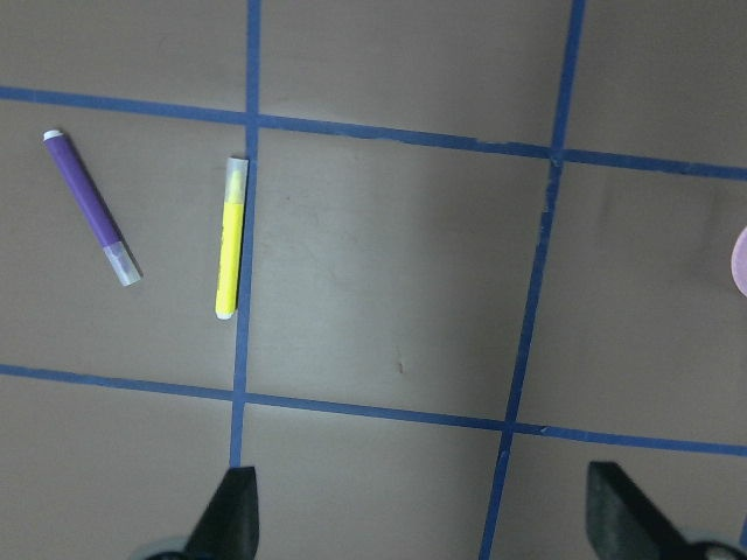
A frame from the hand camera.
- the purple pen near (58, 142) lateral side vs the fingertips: left
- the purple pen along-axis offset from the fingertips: 27.3 centimetres
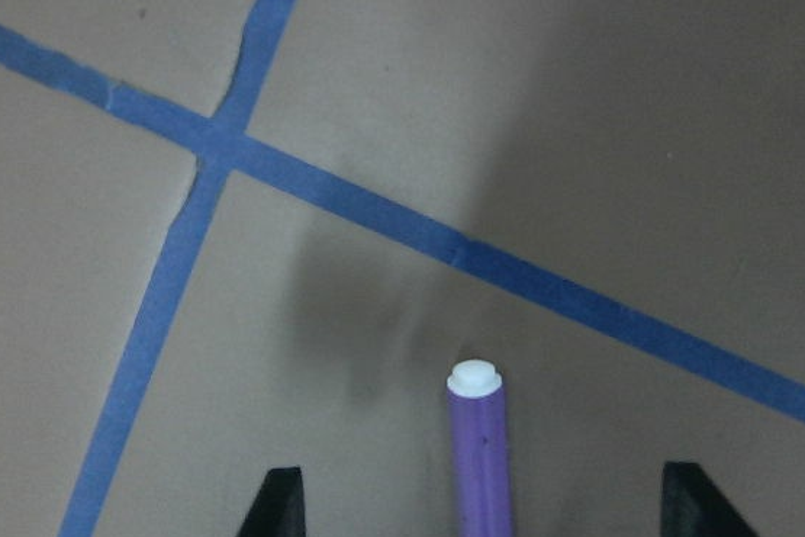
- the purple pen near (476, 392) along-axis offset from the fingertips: 2.2 centimetres
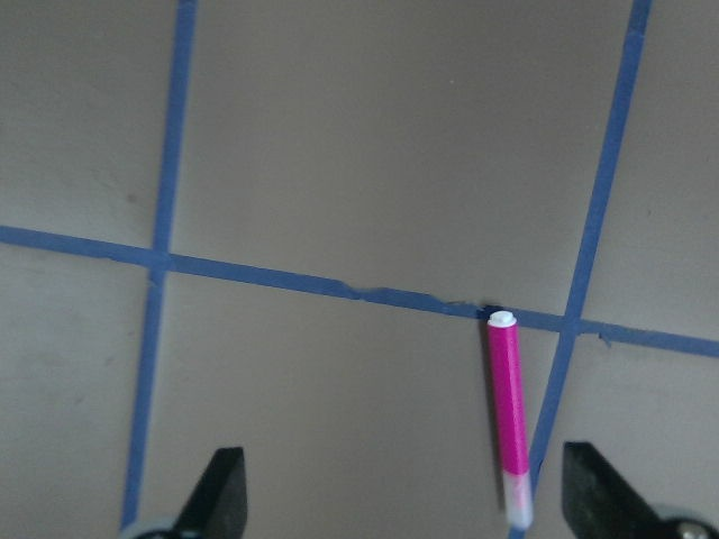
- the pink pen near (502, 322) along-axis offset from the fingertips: 13.4 centimetres
